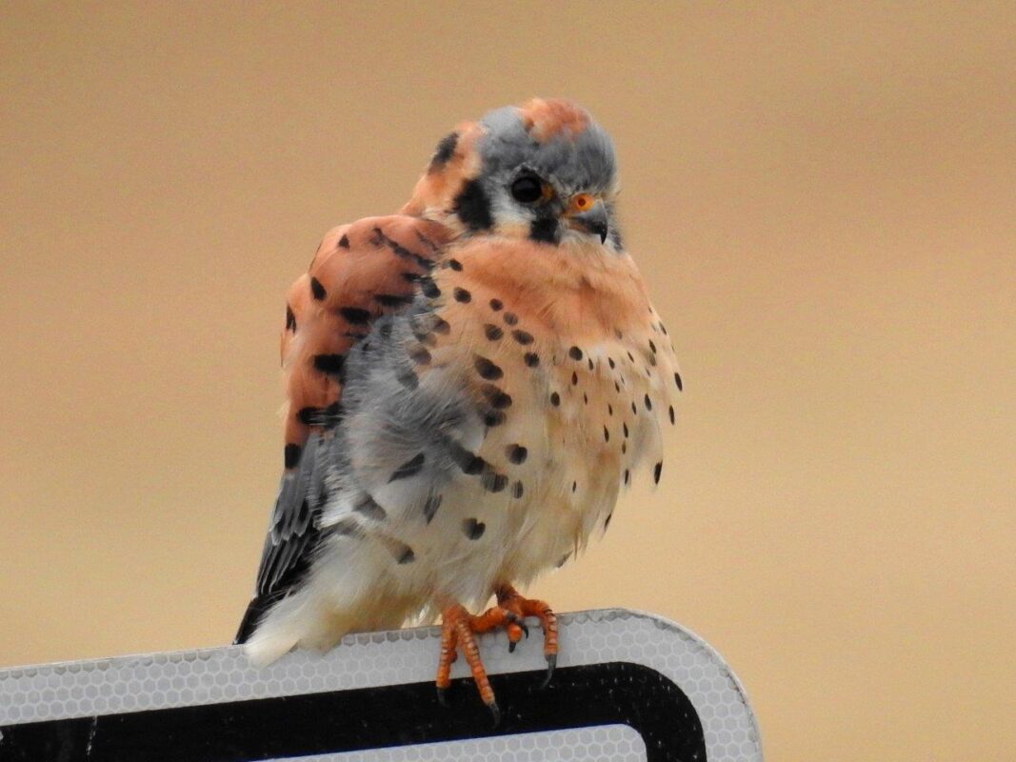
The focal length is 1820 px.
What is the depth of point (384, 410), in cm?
57.2
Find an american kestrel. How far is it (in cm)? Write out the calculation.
Location: (460, 393)
Edge pixels: (328, 648), (582, 114)
Span in pixels = sqrt((582 - 328)^2 + (648 - 114)^2) = 591 px
Real span: about 19.0 cm
Distance from the camera = focal length * real span / span in pixels = 1820 * 19.0 / 591 = 58.5 cm
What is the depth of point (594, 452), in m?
0.582
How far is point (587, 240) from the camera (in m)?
0.609
